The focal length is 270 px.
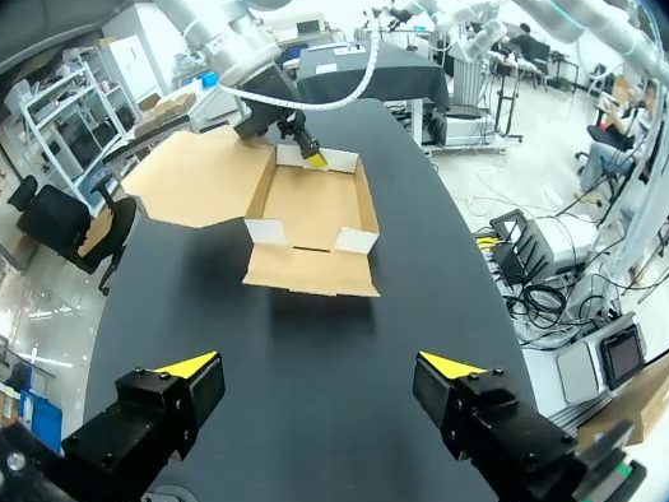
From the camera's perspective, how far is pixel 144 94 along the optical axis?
2710mm

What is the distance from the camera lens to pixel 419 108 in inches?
51.39

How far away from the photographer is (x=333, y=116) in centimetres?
70.4

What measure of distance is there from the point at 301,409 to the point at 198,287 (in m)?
0.26

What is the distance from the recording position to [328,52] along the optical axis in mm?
1466

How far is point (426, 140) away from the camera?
1736mm

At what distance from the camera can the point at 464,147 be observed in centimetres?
166.6

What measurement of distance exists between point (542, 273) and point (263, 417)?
1.15 meters

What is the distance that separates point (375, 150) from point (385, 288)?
0.34m

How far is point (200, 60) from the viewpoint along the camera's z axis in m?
3.18

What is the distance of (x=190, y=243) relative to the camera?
0.46 metres

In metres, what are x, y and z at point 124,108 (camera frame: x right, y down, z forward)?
(-2.776, -1.997, 2.393)

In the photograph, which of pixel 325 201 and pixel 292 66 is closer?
pixel 325 201

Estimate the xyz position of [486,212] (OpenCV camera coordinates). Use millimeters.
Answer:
(898, -239, 1396)

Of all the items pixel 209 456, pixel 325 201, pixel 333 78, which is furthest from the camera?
pixel 333 78

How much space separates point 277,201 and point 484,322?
33.4cm

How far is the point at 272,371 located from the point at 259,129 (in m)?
0.34

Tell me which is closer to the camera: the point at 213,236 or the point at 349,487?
the point at 349,487

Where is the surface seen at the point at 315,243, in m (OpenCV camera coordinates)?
(-0.025, -0.009, 0.348)

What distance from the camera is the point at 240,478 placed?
0.21 m

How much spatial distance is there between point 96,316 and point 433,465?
2.15m

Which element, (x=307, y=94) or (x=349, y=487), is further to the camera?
(x=307, y=94)

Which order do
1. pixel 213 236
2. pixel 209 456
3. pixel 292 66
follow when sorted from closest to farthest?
pixel 209 456
pixel 213 236
pixel 292 66
